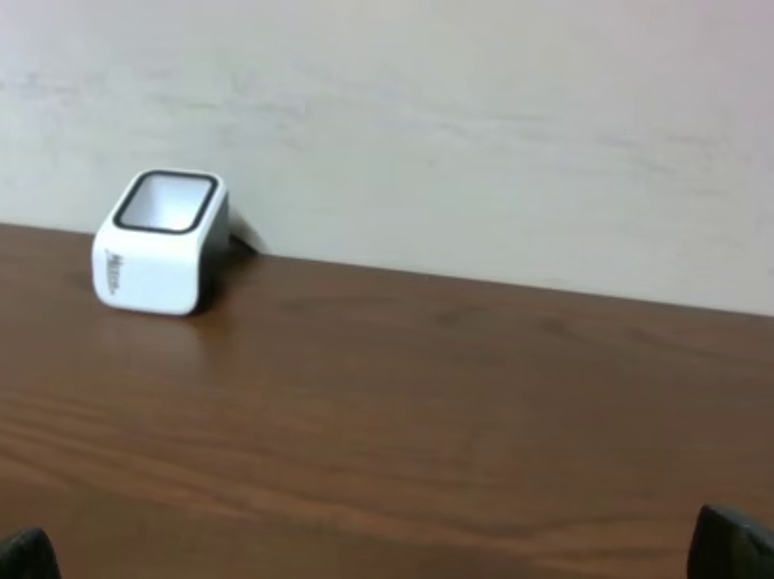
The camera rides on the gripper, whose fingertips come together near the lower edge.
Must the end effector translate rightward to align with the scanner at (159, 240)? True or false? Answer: false
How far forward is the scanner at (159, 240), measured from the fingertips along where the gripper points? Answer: 0.391 m
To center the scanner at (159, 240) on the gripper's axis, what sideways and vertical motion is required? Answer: left 0.156 m, down 0.053 m
